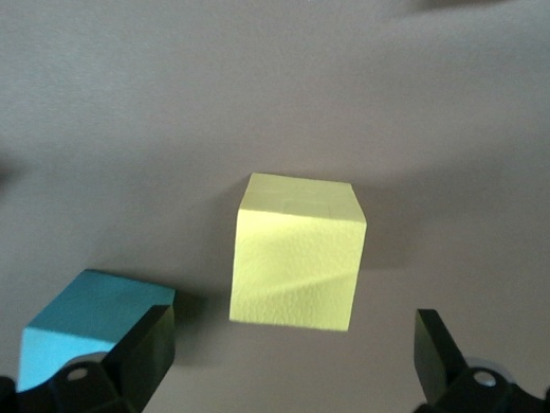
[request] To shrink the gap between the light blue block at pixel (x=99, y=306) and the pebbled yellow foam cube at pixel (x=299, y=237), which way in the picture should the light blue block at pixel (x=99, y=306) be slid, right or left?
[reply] right
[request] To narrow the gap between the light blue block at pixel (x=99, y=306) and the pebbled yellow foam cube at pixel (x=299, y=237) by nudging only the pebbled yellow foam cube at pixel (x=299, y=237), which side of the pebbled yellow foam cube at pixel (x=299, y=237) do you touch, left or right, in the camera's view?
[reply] right
